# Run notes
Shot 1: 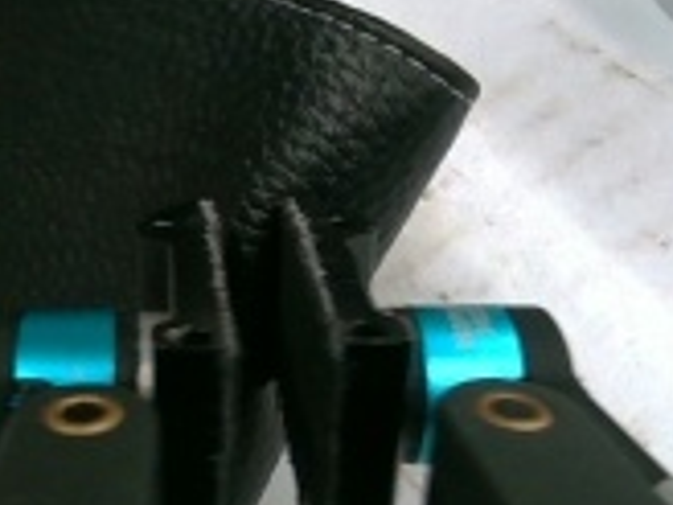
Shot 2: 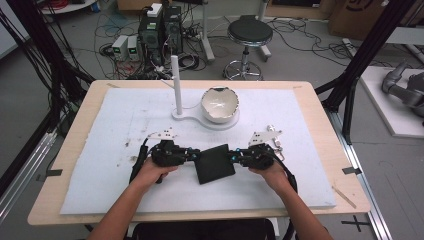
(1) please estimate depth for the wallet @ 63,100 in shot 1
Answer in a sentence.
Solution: The z-distance from the camera to the wallet @ 63,100 in shot 1 is 4.6 inches.
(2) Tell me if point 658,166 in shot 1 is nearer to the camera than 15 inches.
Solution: Yes.
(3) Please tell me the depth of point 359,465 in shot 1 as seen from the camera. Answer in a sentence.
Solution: The distance from the camera to point 359,465 in shot 1 is 3.4 inches.
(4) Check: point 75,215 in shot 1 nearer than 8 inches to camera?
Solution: Yes.
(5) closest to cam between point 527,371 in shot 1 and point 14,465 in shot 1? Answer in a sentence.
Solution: Between point 527,371 in shot 1 and point 14,465 in shot 1, the lens is nearest to point 14,465 in shot 1.
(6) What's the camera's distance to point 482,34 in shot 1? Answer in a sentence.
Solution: The distance between the lens and point 482,34 in shot 1 is 8.5 inches.
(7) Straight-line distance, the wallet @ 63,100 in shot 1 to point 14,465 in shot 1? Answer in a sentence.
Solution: The wallet @ 63,100 in shot 1 and point 14,465 in shot 1 are 2.7 inches apart.
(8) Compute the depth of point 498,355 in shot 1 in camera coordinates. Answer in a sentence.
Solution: The camera sees point 498,355 in shot 1 at a depth of 3.4 inches.
